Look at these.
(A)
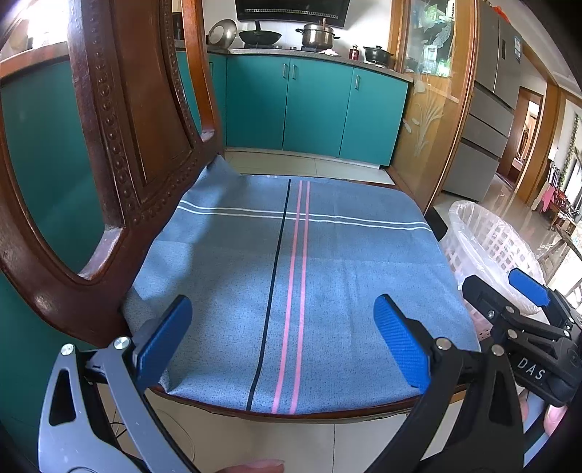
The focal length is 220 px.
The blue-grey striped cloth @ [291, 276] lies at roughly 25.7 centimetres from the camera.
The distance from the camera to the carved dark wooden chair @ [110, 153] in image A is 13.6 centimetres.
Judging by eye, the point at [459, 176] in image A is 132.9 centimetres from the camera.
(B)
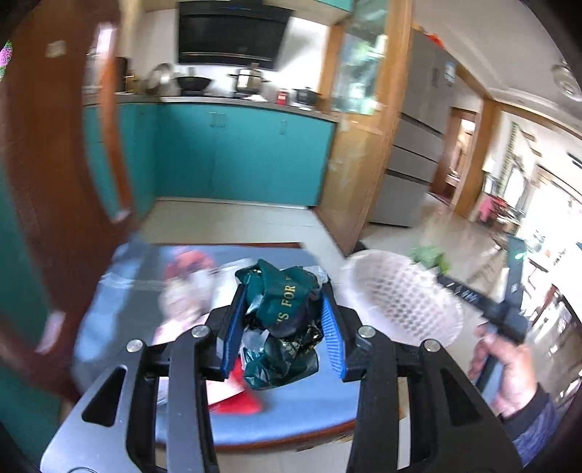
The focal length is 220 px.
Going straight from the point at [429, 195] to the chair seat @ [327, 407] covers 460.7 centimetres.
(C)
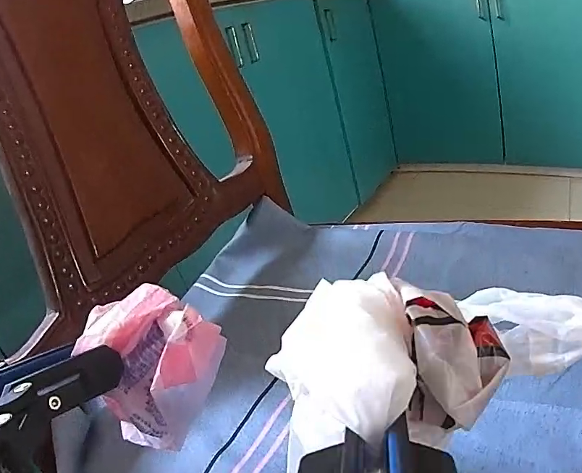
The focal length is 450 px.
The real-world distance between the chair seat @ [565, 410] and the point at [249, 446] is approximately 19.8 centimetres.
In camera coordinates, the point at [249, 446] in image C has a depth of 26.5 centimetres.
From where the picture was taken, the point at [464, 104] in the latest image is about 144.7 centimetres away.
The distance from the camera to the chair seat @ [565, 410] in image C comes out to 20.2 centimetres.
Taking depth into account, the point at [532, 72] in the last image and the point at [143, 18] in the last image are 119.3 centimetres apart.
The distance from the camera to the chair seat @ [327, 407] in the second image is 21.8 centimetres.
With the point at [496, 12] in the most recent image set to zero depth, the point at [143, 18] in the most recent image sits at -50.3 centimetres.
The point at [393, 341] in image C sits 11.1 centimetres from the camera.
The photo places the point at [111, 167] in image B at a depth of 32.8 centimetres.
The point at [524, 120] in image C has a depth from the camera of 135.2 centimetres.
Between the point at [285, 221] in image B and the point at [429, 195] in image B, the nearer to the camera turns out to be the point at [285, 221] in image B.
